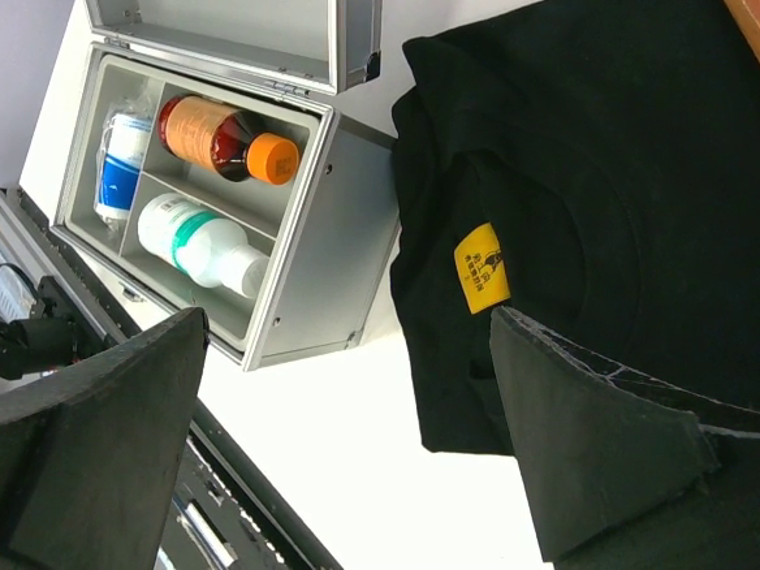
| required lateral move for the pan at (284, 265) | Pan not found |
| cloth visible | Yes |
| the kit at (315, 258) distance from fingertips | 152 millimetres |
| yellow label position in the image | (482, 267) |
